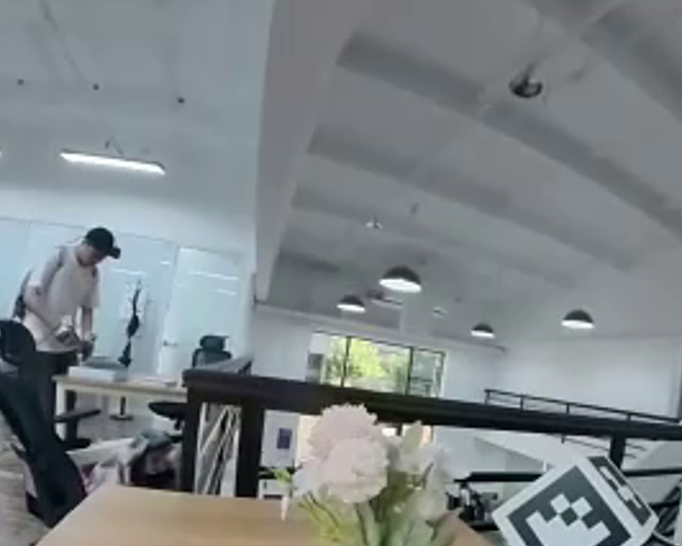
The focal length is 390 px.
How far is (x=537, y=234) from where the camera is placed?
5.38 m

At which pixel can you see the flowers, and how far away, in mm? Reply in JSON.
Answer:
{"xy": [360, 488], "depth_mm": 231}

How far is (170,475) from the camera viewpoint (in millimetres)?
1616

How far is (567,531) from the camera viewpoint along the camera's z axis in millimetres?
153

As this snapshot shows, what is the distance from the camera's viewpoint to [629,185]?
152.70 inches

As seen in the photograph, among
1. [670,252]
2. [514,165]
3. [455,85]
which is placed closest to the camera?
[455,85]

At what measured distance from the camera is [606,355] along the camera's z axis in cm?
534.8

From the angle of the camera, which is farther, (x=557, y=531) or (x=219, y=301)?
(x=219, y=301)

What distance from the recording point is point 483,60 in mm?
3095

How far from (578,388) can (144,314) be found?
6.68m

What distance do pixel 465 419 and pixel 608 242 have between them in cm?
584.3

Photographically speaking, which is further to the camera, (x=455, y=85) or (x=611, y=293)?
(x=611, y=293)

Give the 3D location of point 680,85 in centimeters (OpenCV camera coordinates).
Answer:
(252.4, -170.7, 235.2)

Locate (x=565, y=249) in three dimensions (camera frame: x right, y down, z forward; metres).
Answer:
(3.541, -0.525, 5.660)

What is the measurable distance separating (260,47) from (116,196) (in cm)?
295.0

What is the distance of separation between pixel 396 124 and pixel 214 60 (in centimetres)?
192.2

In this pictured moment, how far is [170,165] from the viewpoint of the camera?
5.51 m

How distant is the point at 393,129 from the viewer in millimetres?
4353
